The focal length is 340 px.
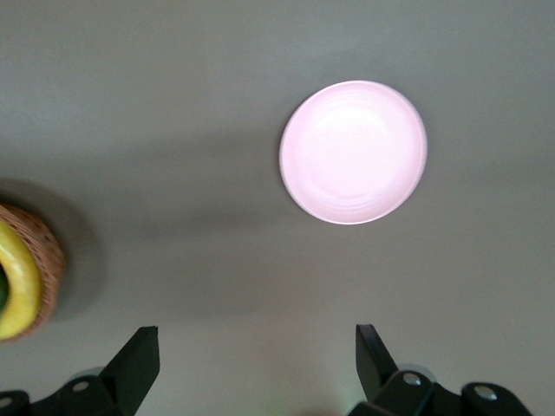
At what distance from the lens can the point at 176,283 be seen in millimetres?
548

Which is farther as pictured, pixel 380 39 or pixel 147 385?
pixel 380 39

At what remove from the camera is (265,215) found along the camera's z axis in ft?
1.674

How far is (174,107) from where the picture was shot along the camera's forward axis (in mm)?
462

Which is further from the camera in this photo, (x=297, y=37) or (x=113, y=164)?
(x=113, y=164)

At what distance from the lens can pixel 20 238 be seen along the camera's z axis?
17.67 inches

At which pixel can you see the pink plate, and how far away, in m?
(353, 152), 0.473 m

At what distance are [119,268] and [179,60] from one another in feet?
1.095

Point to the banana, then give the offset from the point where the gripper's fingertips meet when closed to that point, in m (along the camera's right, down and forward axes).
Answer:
[19, 282], offset (-0.350, 0.042, 0.297)

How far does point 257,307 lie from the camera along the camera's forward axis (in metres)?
0.562

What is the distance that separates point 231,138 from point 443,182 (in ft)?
1.039

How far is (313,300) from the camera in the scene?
0.557 metres

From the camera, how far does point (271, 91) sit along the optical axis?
1.493ft

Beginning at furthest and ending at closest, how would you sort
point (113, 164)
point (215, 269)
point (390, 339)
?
point (390, 339) → point (215, 269) → point (113, 164)

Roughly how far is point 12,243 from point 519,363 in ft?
2.751

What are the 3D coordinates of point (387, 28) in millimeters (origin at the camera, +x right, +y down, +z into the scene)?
(139, -235, 431)

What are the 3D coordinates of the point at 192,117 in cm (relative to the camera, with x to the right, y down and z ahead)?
(-12.1, -12.8, 46.6)

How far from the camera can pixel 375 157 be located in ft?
1.560

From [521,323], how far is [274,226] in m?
0.461
